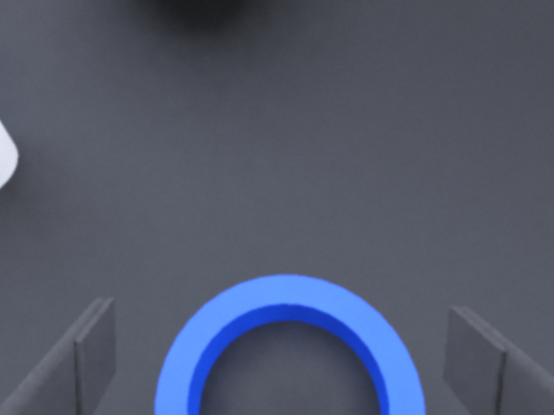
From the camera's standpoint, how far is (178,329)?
0.226m

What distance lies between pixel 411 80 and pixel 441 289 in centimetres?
12.8

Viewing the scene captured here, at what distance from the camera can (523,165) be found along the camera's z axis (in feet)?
0.852

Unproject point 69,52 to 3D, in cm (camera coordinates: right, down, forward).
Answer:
(-14.0, -10.5, 32.3)

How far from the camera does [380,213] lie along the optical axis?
0.250m

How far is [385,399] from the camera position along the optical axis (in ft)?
0.630

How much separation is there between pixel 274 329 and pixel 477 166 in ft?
0.444

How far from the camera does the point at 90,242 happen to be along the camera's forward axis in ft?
0.824

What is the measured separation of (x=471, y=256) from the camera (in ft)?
0.777

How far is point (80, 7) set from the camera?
0.345m

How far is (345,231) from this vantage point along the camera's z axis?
0.247 meters

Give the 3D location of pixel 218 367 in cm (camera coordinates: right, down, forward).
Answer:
(-2.6, 7.1, 21.7)

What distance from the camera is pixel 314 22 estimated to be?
1.056 ft

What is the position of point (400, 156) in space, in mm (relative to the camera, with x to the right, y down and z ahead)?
(66, -27, 266)
